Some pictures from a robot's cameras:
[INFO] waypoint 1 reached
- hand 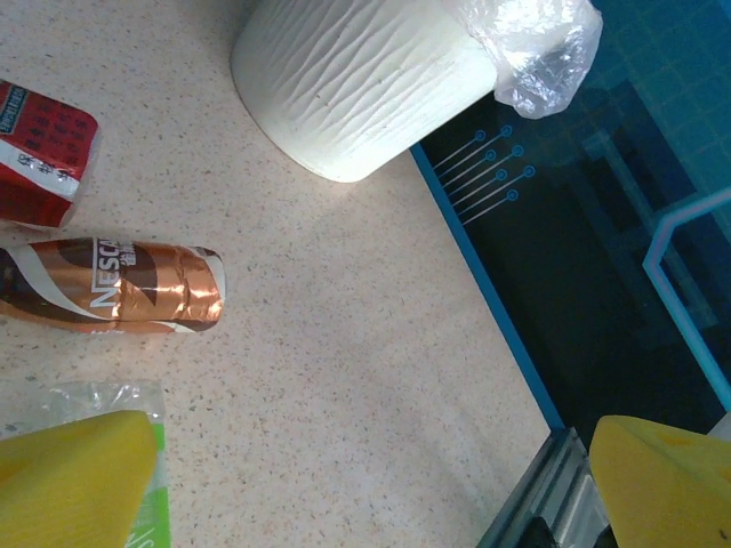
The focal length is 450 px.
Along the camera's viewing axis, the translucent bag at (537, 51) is 387 millimetres out.
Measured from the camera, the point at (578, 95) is 618 millimetres away.
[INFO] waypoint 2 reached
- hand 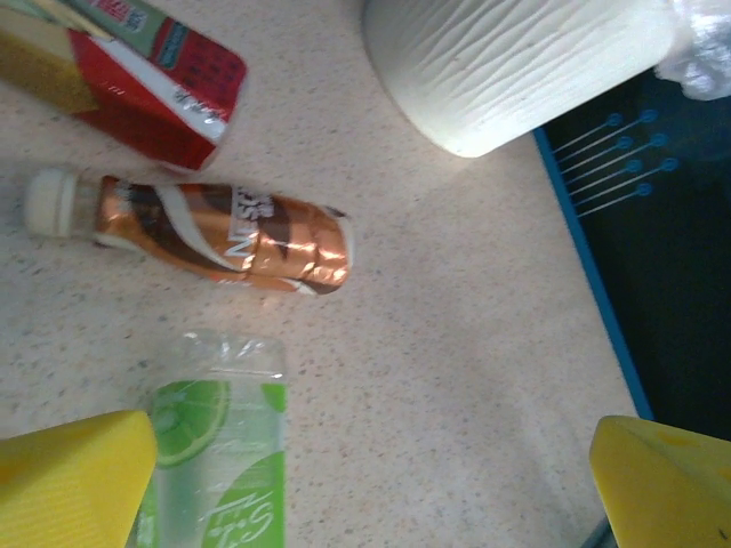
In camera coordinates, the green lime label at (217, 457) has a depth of 186 millimetres.
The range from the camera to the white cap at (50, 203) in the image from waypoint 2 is 201 millimetres.
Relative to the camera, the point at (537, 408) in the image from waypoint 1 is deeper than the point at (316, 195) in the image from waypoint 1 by 146 millimetres.
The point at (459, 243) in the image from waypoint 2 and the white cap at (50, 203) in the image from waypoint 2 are 342 millimetres apart.
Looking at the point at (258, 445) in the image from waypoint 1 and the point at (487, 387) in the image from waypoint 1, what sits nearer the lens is the point at (258, 445) in the image from waypoint 1.
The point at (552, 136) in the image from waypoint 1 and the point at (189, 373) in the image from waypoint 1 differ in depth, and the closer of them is the point at (189, 373) in the image from waypoint 1.
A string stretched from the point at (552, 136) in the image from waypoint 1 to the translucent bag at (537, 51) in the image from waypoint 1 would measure 287 millimetres.
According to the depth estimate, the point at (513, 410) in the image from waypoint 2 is 414 millimetres from the camera.
